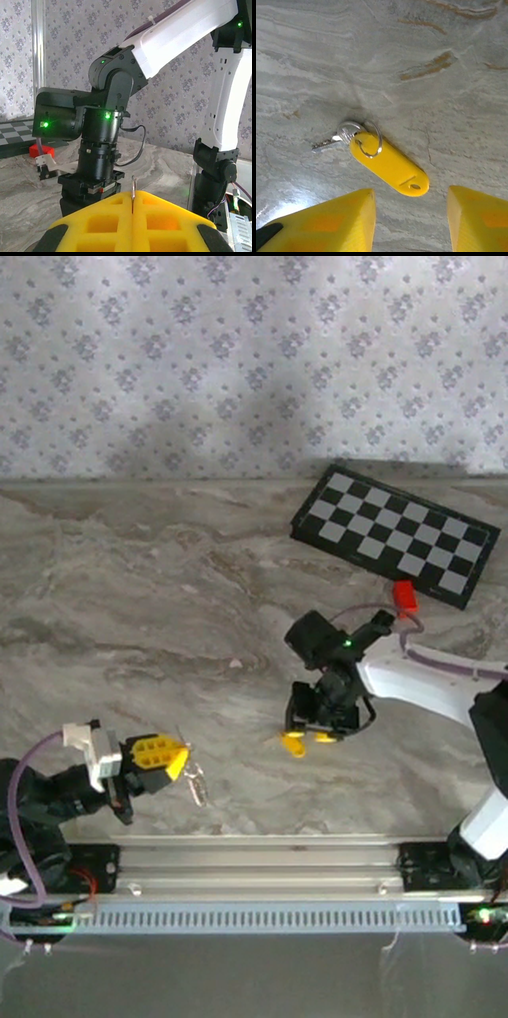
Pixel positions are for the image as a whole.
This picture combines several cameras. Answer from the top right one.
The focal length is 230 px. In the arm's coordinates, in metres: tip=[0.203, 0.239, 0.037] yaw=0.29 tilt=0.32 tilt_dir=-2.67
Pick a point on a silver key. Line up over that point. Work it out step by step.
Silver key: at (330, 141)
Where the gripper would land: (426, 159)
Offset right in the image ~ -0.054 m
Offset up in the image ~ 0.001 m
Image right, in the arm's axes = (cos(yaw), sin(yaw)) = (cos(0.29), sin(0.29)) = (0.958, 0.286)
Image up, in the arm's axes = (-sin(yaw), cos(yaw)) = (-0.286, 0.958)
Move = offset right * image right + offset up * image up = -0.054 * (0.958, 0.286) + 0.001 * (-0.286, 0.958) = (-0.052, -0.014) m
New position = tip + move = (0.203, 0.239) + (-0.052, -0.014) = (0.151, 0.225) m
Distance to move = sqrt((-0.052)**2 + (-0.014)**2) = 0.054 m
Lined up already (within 0.02 m)? 0.054 >= 0.02, so no
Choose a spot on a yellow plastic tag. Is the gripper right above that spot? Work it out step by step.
Yellow plastic tag: at (389, 164)
Where the gripper would land: (426, 159)
Offset right in the image ~ -0.018 m
Offset up in the image ~ -0.005 m
Image right, in the arm's axes = (cos(yaw), sin(yaw)) = (cos(0.29), sin(0.29)) = (0.958, 0.286)
Image up, in the arm's axes = (-sin(yaw), cos(yaw)) = (-0.286, 0.958)
Move = offset right * image right + offset up * image up = -0.018 * (0.958, 0.286) + (-0.005) * (-0.286, 0.958) = (-0.016, -0.010) m
New position = tip + move = (0.203, 0.239) + (-0.016, -0.010) = (0.187, 0.229) m
Distance to move = sqrt((-0.016)**2 + (-0.010)**2) = 0.019 m
Lined up (within 0.02 m)? 0.019 < 0.02, so yes
